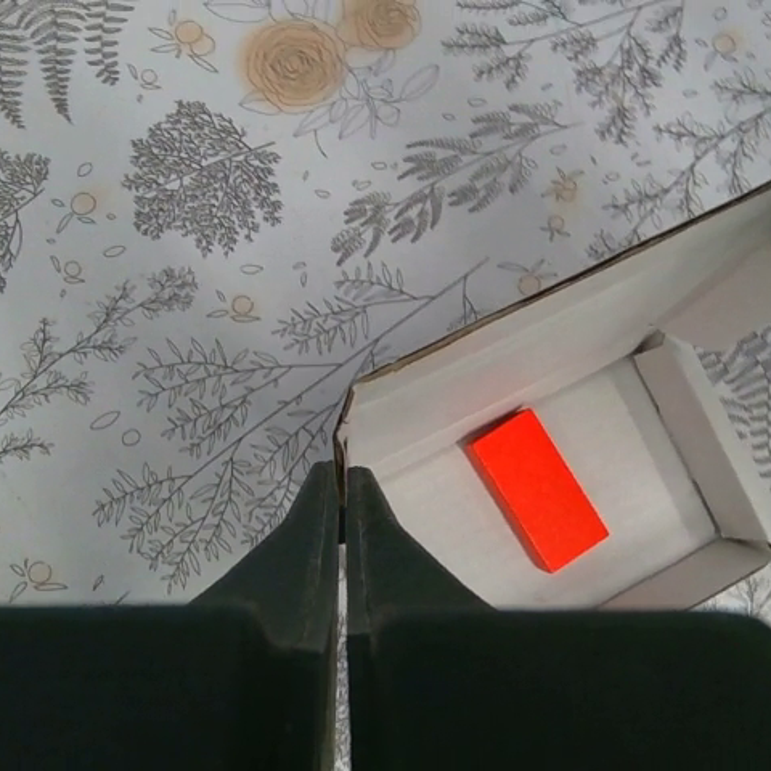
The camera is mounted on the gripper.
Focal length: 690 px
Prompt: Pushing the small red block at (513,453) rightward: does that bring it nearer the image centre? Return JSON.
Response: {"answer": "no"}

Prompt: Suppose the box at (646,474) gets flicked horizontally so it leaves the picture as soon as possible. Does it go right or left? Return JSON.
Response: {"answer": "right"}

